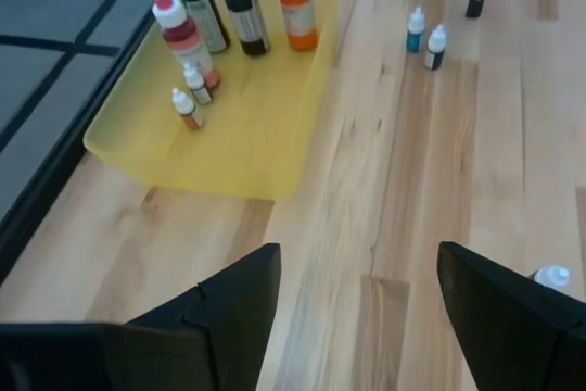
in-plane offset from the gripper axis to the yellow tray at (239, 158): Left by 4 in and down by 1 in
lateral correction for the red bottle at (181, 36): Left by 6 in
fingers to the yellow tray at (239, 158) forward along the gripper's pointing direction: 10 in
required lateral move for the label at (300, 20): Left
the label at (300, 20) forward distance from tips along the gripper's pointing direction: 13 in
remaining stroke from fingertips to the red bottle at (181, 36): 11 in
